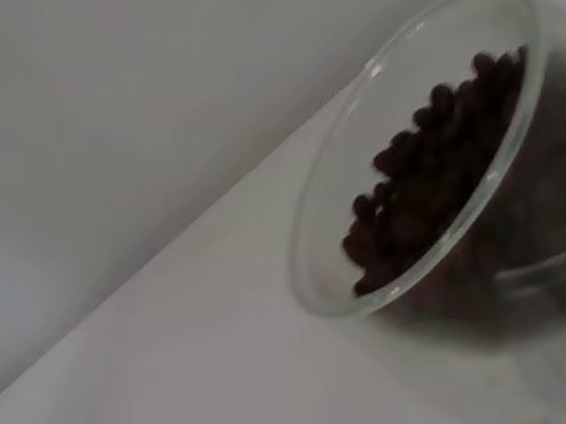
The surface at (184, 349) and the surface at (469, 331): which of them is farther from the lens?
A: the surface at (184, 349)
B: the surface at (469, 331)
A
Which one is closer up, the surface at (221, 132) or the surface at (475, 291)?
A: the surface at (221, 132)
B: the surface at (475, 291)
B
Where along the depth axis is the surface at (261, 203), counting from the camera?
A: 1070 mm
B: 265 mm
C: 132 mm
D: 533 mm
D
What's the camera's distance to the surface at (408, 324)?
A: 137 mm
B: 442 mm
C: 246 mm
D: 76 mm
C
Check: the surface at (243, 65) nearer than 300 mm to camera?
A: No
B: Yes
A
